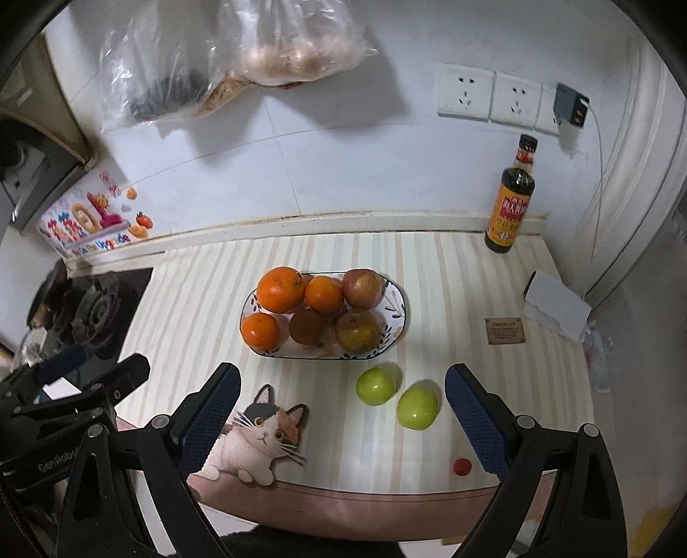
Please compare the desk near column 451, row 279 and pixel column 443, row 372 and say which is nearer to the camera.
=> pixel column 443, row 372
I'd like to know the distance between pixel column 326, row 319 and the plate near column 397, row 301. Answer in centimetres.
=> 11.8
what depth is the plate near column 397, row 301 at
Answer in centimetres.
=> 41.3
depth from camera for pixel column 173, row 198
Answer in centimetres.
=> 48.6
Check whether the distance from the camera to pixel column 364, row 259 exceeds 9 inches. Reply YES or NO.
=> YES
